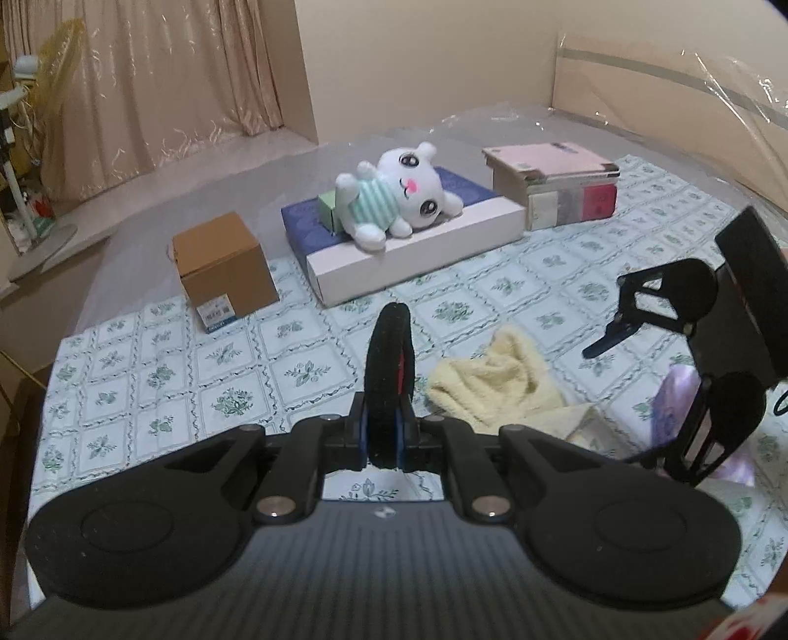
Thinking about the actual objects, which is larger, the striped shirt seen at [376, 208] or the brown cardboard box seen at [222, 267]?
The brown cardboard box
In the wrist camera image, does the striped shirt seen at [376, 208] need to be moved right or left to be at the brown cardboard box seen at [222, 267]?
Left
